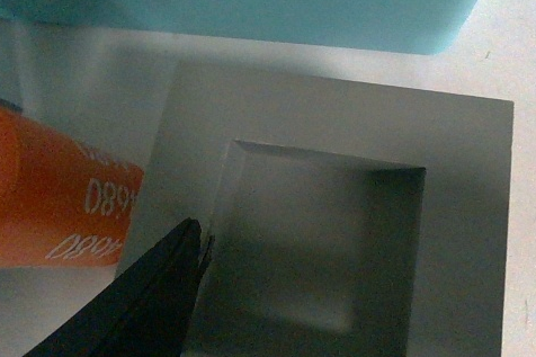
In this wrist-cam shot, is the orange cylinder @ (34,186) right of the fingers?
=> No.
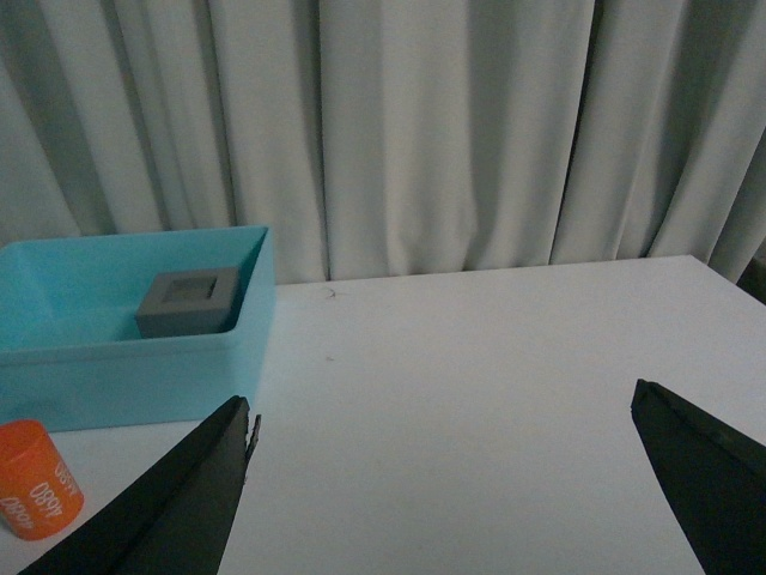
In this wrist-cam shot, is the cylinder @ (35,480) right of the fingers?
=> No.
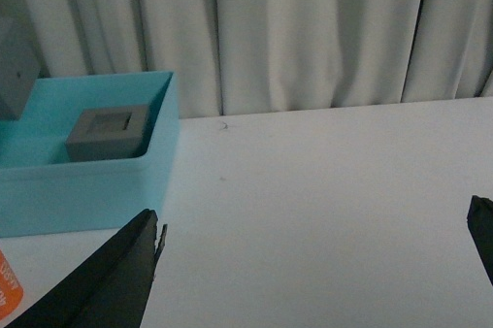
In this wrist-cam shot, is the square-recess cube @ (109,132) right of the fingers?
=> No.
